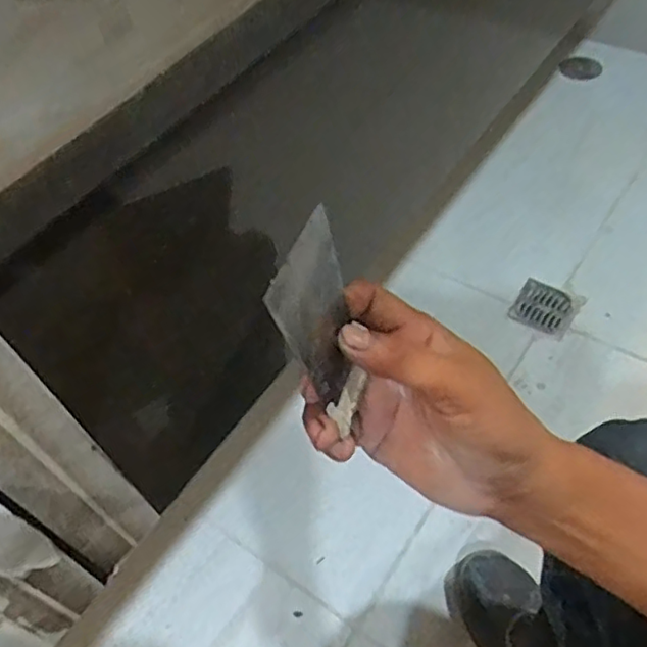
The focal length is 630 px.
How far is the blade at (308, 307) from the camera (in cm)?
27.7
